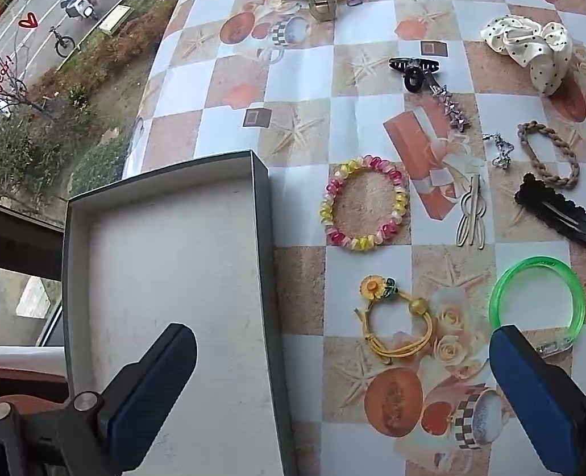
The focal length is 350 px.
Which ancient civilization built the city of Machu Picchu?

Machu Picchu was built by the Inca civilization.

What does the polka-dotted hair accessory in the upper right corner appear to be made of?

Gathered fabric

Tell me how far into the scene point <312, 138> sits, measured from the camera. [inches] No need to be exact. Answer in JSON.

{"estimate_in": 11}

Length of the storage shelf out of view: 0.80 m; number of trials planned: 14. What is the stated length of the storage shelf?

0.80 m

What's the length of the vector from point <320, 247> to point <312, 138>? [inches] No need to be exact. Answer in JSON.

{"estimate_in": 4}

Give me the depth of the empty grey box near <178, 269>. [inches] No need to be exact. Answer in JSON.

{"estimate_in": 11}

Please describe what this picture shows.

The picture shows an open, empty box beside an assortment of bracelets and hair accessories on a checkered, patterned surface, with dark gripper fingers visible at the lower edges.

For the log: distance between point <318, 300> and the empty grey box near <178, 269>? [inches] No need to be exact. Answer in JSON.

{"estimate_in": 5}

